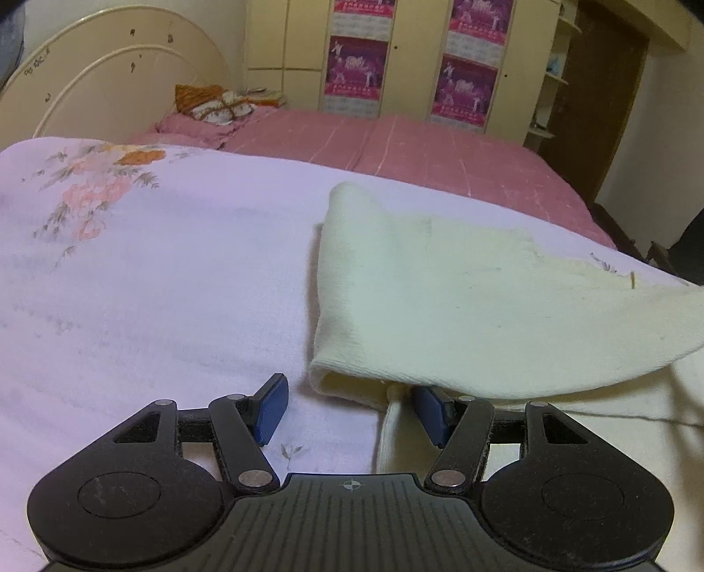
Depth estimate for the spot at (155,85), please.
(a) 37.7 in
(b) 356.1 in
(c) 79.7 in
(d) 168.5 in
(a) 37.7 in
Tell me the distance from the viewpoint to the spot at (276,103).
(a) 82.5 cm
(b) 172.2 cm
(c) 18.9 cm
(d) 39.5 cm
(b) 172.2 cm
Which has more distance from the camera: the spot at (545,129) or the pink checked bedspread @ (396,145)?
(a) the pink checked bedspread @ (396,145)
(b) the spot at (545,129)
(b) the spot at (545,129)
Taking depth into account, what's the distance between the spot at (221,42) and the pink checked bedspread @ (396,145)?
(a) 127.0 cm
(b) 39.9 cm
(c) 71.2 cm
(a) 127.0 cm
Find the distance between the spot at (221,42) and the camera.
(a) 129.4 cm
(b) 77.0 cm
(a) 129.4 cm
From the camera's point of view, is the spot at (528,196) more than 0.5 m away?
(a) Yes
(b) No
(a) Yes
